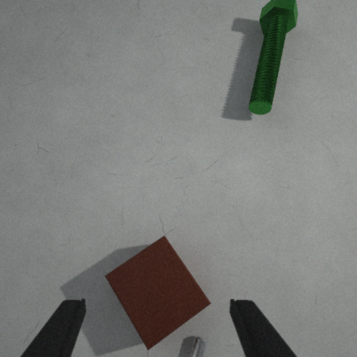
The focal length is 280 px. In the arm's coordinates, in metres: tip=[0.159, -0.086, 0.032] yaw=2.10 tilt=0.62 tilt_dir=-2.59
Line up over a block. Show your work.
Block: pixel (157, 292)
Where the gripper would land if lowered vertically: (159, 297)
Error right in the picture ~ -0.002 m
Error up in the picture ~ 0.003 m
Picture right, in the arm's axes = (cos(yaw), sin(yaw)) = (cos(2.10), sin(2.10)) = (-0.505, 0.863)
Picture up, in the arm's axes = (-sin(yaw), cos(yaw)) = (-0.863, -0.505)
Move = error right * picture right + error up * picture up = -0.002 * (-0.505, 0.863) + 0.003 * (-0.863, -0.505) = (-0.002, -0.003) m
Target = tip + move = (0.159, -0.086) + (-0.002, -0.003) = (0.157, -0.089) m
Distance to move = sqrt((-0.002)**2 + (-0.003)**2) = 0.004 m
Lined up to begin with (within 0.02 m)? 0.004 < 0.02, so yes
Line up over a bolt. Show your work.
Bolt: pixel (272, 50)
Where the gripper would land if lowered vertically: (159, 297)
Error right in the picture ~ 0.105 m
Error up in the picture ~ 0.212 m
Picture right, in the arm's axes = (cos(yaw), sin(yaw)) = (cos(2.10), sin(2.10)) = (-0.505, 0.863)
Picture up, in the arm's axes = (-sin(yaw), cos(yaw)) = (-0.863, -0.505)
Move = error right * picture right + error up * picture up = 0.105 * (-0.505, 0.863) + 0.212 * (-0.863, -0.505) = (-0.236, -0.016) m
Target = tip + move = (0.159, -0.086) + (-0.236, -0.016) = (-0.077, -0.102) m
Distance to move = sqrt((-0.236)**2 + (-0.016)**2) = 0.237 m
Lined up to begin with (within 0.02 m)? 0.237 >= 0.02, so no
